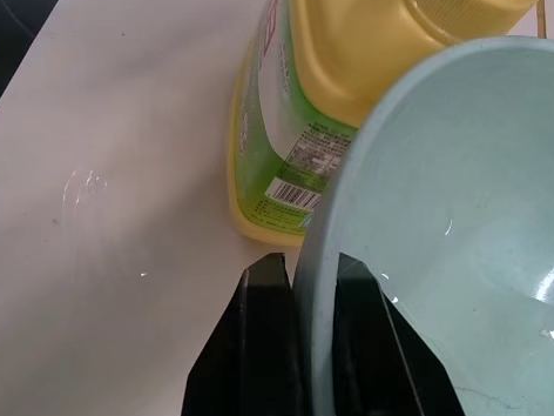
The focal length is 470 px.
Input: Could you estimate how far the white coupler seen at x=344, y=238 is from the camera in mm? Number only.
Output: Not in frame
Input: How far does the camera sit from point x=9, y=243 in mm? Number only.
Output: 224
